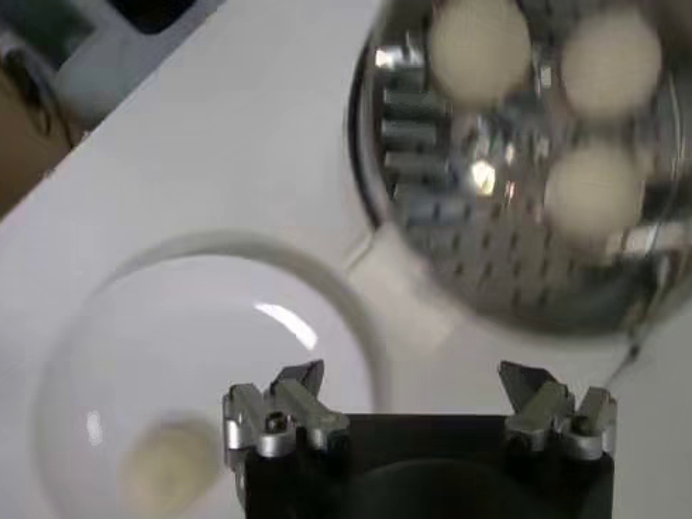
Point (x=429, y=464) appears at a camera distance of 0.134 meters.
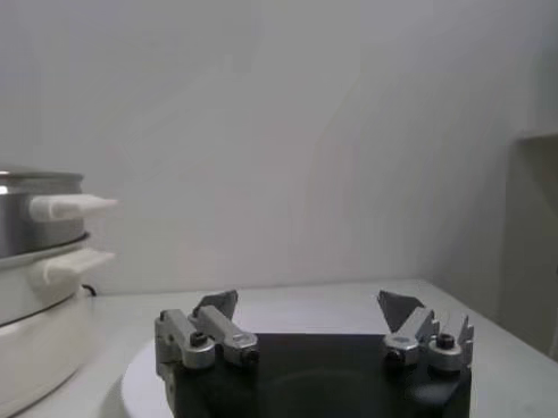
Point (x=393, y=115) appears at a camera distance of 0.710 meters.
